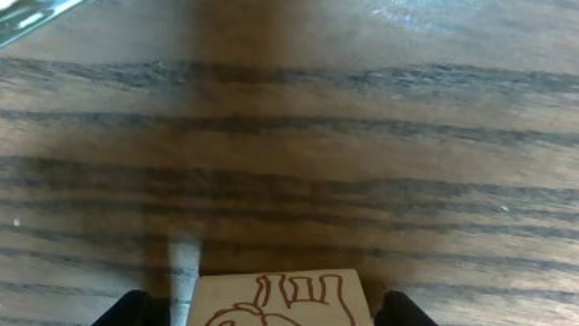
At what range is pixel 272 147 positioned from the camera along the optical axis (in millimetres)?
91

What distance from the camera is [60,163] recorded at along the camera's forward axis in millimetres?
90

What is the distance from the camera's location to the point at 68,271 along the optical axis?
0.321ft

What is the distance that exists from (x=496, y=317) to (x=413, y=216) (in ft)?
0.093

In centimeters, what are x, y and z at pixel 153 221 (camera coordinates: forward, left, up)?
(9.5, 2.6, -1.1)

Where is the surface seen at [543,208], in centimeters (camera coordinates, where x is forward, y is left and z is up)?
(9.8, -4.7, -0.8)

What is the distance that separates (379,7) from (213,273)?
57 millimetres

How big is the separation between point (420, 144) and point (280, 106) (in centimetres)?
2.6

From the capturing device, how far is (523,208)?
9.7cm

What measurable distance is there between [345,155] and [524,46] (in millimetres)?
35

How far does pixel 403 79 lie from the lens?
0.088 metres

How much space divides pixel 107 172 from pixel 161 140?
0.039 feet

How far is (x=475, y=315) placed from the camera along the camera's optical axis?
105 mm

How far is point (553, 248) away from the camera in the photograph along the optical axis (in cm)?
10.0

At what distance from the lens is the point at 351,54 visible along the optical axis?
0.284ft

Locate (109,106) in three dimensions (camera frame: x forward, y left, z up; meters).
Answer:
(0.087, 0.032, 0.010)

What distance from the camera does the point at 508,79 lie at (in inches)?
3.51

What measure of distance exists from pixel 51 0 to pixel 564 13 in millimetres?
80
